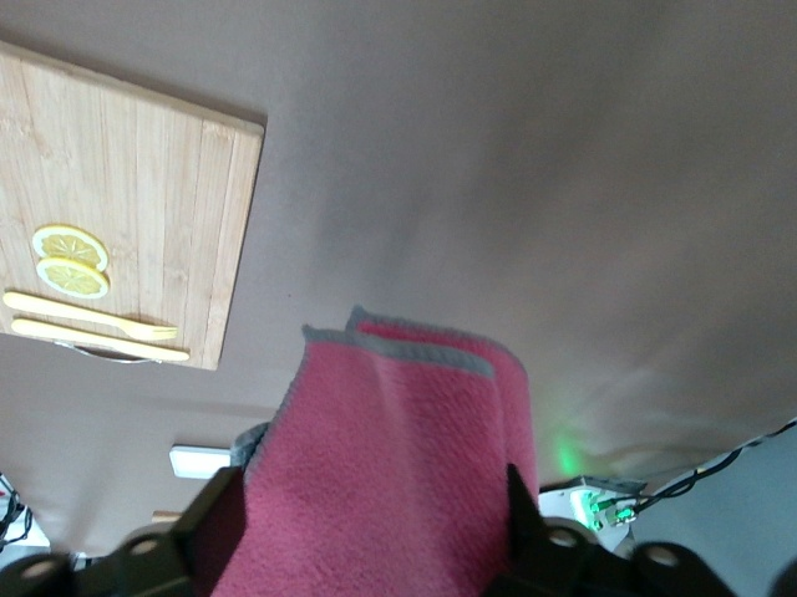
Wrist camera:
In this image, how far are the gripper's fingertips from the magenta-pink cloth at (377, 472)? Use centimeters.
2.5cm
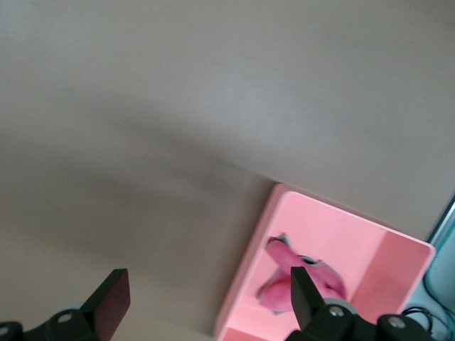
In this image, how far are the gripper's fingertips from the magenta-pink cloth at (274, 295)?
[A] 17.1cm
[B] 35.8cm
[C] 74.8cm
[B]
